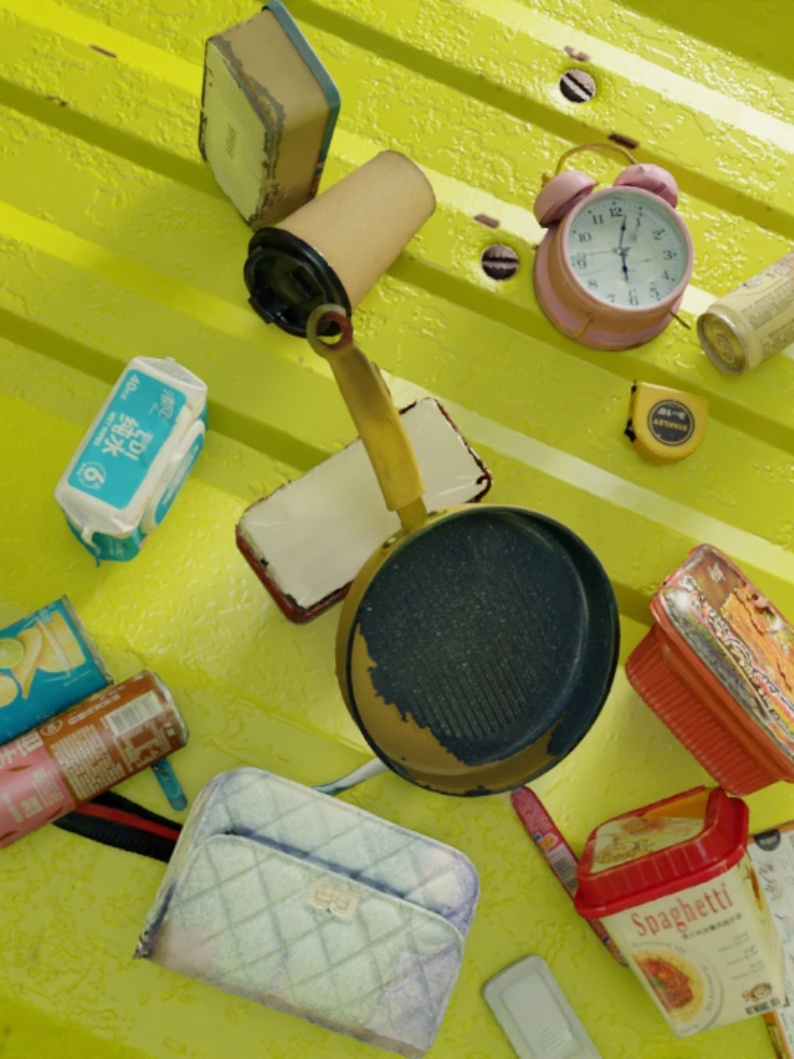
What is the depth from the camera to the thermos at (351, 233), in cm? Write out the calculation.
Opposite edges: (252, 306), (433, 190)
Real span across the line of sight ≈ 15.6 cm
Apparent span = √((433 - 252)² + (306 - 190)²) = 215 px
Focal length ≈ 1350 px
Depth = focal length · real span / apparent span = 1350 · 15.6 / 215 = 98.0 cm
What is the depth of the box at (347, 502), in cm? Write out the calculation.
Opposite edges: (257, 577), (463, 436)
Real span across the line of sight ≈ 17.0 cm
Apparent span = √((463 - 257)² + (577 - 436)²) = 250 px
Depth = focal length · real span / apparent span = 1350 · 17.0 / 250 = 91.8 cm
